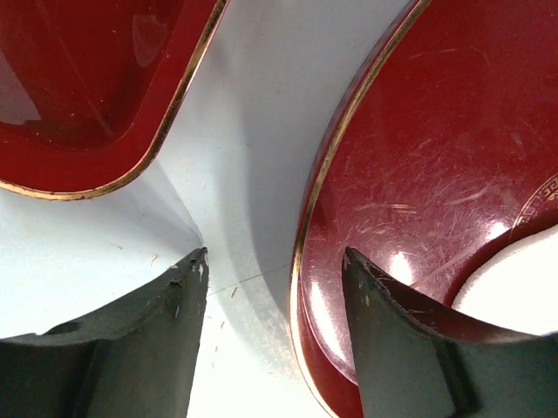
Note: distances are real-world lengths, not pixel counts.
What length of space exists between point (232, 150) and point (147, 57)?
0.040 m

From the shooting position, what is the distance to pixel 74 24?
10.5 cm

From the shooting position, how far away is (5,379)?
0.043m

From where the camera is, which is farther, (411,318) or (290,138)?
(290,138)

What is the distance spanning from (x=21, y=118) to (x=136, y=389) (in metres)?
0.089

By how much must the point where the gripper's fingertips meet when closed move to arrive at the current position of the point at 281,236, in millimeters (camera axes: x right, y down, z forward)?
(3, -8, 6)

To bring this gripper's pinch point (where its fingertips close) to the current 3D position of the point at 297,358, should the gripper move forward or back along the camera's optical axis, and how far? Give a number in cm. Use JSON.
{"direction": "forward", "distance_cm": 2.4}

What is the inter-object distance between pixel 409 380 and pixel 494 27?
0.127m

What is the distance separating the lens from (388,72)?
0.131 m

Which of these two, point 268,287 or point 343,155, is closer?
point 343,155

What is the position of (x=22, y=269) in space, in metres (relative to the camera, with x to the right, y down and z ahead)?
(-0.094, 0.022, 0.136)

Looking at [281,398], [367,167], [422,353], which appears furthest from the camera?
[281,398]

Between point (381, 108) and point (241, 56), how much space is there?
53mm

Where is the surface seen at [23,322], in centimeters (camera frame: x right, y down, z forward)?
(-10.1, 4.5, 14.7)

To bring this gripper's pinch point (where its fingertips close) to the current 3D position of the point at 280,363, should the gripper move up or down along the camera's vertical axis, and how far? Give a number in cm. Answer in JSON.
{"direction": "down", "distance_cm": 6.0}

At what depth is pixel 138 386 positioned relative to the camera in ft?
0.243

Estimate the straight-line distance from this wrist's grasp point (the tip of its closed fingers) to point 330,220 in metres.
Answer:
0.027

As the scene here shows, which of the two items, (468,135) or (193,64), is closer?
(193,64)

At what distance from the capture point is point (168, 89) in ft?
0.346

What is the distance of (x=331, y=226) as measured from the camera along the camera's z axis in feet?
0.506

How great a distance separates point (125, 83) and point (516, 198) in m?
0.168

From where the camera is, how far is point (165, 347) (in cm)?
9.1

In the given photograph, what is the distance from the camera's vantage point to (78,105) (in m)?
0.114

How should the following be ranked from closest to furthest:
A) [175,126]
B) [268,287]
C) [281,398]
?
[175,126] < [268,287] < [281,398]

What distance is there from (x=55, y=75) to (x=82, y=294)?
83mm

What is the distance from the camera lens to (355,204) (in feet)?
0.496

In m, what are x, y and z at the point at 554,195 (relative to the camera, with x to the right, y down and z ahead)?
(0.129, -0.006, 0.174)
